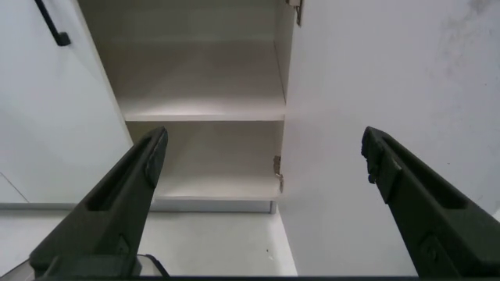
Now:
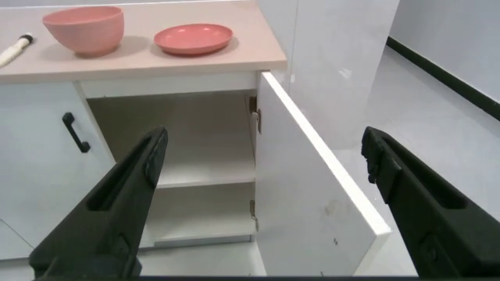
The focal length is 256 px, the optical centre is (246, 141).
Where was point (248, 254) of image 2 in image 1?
[266, 227]
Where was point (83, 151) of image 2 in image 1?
[60, 45]
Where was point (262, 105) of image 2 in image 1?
out of view
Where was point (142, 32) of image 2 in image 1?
out of view
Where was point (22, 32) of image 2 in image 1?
out of view
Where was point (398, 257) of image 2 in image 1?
hidden
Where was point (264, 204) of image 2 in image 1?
[296, 140]
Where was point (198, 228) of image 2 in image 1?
[210, 187]
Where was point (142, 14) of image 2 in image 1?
out of view
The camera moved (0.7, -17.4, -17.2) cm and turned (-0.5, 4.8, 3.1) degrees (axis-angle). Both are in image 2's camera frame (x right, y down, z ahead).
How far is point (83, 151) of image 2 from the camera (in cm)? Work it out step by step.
Same point in image 1: (60, 45)
Lens distortion: small
Without the rotation = (60, 45) rotated by (0.5, -4.8, -3.1) degrees = (19, 47)
Shift in y = 47 - 151 = -104 px
Pixels from centre = 47 - 141 = -94 px
Depth = (focal length · move down - pixels from centre · move ahead) / shift = (256 · (-17.4) - (-94) · (-17.2)) / (-104) = (-4454.4 - 1616.8) / (-104) = -6071.2 / (-104) = 58.4 cm
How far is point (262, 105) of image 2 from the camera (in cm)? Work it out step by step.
Same point in image 1: out of view, so can't triangulate
Depth by eye ≈ 51.4 cm
